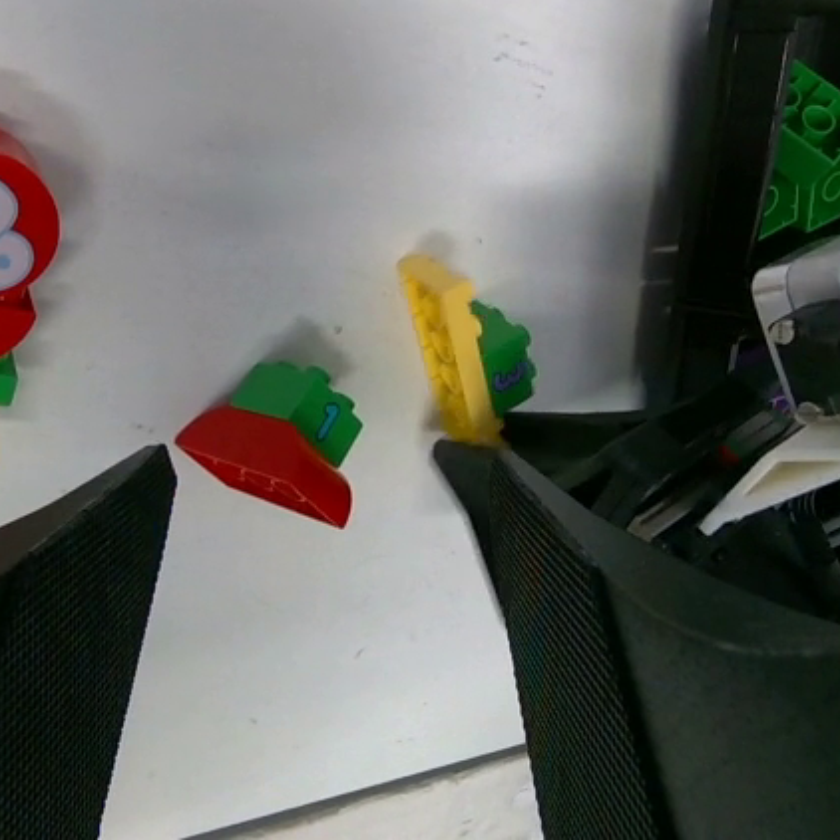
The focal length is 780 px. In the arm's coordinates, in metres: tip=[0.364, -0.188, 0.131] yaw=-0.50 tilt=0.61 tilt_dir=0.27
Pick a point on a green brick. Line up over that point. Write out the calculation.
Green brick: at (277, 391)
Going straight down, the gripper lands at: (168, 264)
Error right in the picture ≈ 0.028 m
Error up in the picture ≈ -0.043 m
Picture right, in the arm's axes = (cos(yaw), sin(yaw)) = (cos(-0.50), sin(-0.50)) = (0.878, -0.479)
Picture up, in the arm's axes = (-sin(yaw), cos(yaw)) = (0.479, 0.878)
Move = error right * picture right + error up * picture up = 0.028 * (0.878, -0.479) + (-0.043) * (0.479, 0.878) = (0.004, -0.051) m
Target = tip + move = (0.364, -0.188) + (0.004, -0.051) = (0.368, -0.239) m
Length of the move = sqrt(0.004^2 + (-0.051)^2) = 0.051 m
Lined up already (within 0.02 m)? 0.051 >= 0.02, so no
